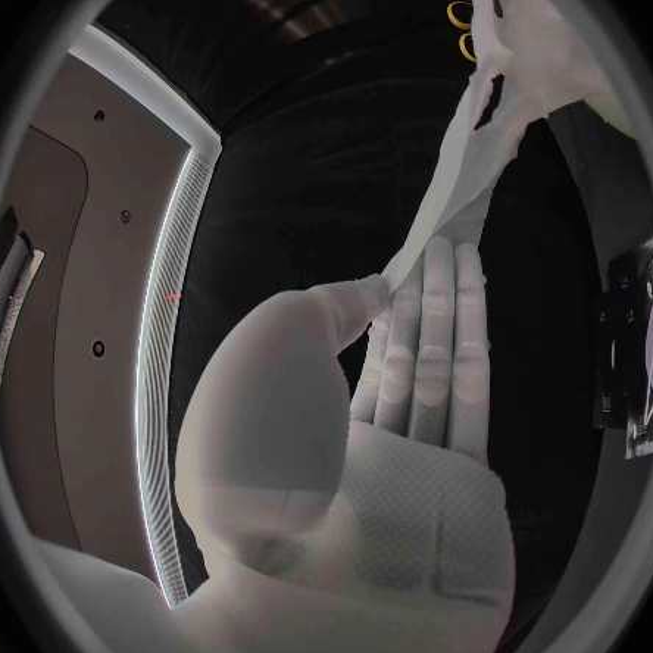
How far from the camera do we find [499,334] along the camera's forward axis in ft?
1.407

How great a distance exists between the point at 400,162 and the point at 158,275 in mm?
1395

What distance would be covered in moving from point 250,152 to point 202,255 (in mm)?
585

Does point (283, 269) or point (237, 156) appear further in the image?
point (237, 156)

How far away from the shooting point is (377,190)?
2.025 ft

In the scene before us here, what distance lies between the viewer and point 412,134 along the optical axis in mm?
570

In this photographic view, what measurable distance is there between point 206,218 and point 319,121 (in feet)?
2.832

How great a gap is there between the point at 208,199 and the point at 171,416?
1.237 metres

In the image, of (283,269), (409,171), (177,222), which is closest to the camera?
(409,171)

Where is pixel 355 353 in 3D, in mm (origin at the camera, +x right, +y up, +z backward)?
(87, -66, -599)

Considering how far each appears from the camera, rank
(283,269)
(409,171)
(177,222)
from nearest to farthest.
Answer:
(409,171)
(283,269)
(177,222)

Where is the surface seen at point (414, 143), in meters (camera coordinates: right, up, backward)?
(0.314, 0.536, -0.567)

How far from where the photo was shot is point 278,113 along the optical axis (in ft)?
3.006

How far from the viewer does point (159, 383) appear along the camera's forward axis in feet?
3.360

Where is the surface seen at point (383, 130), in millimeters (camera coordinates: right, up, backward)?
(218, 620, -622)

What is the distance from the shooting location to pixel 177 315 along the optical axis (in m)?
1.127

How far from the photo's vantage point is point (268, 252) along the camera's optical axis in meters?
0.811

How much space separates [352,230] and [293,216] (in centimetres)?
27.3

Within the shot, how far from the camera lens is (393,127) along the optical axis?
60.4cm

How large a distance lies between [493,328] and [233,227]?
1.177 m

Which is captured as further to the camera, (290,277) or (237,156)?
(237,156)

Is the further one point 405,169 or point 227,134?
point 227,134

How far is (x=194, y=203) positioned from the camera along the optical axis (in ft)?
3.687
